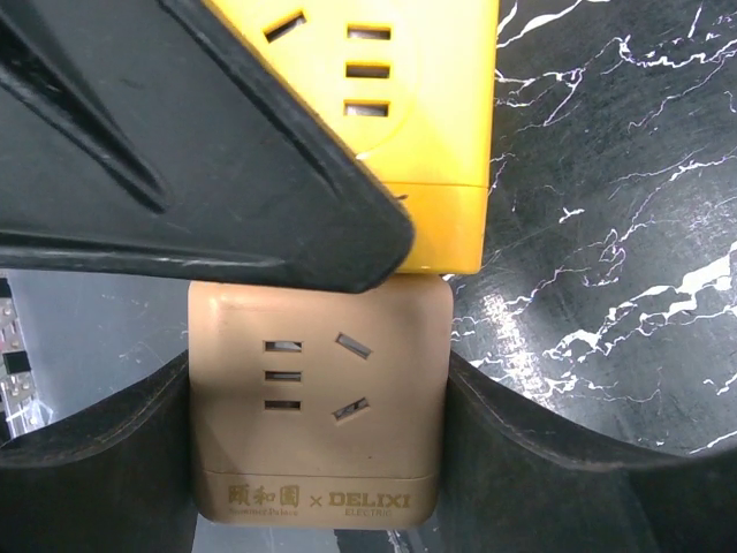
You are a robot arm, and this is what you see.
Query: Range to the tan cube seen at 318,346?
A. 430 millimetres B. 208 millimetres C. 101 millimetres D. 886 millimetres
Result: C. 101 millimetres
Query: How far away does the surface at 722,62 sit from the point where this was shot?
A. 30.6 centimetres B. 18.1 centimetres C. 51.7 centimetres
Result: A. 30.6 centimetres
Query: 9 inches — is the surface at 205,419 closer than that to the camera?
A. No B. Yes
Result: B. Yes
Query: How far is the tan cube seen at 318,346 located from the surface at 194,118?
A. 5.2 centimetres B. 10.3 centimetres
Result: A. 5.2 centimetres
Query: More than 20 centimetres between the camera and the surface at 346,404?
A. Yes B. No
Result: B. No
